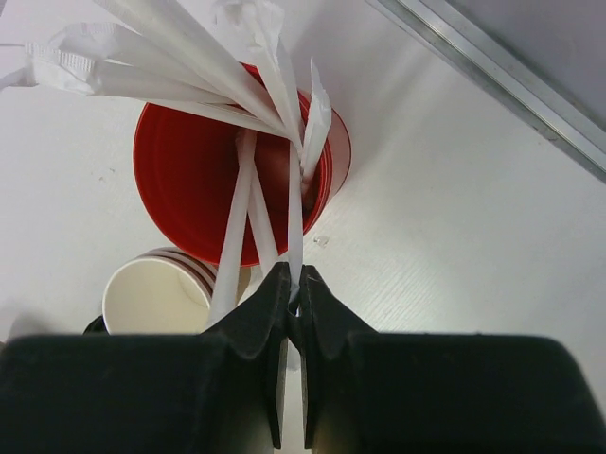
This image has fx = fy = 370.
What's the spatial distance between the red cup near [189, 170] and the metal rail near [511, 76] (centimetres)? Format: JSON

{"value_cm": 25.5}

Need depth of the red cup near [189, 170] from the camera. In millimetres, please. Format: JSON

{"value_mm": 237}

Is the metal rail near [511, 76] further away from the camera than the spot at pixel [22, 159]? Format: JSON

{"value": false}

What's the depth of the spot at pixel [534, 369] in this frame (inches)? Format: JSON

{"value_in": 1.2}

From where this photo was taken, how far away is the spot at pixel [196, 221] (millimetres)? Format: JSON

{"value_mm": 226}

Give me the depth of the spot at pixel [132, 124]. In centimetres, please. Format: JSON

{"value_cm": 35.7}

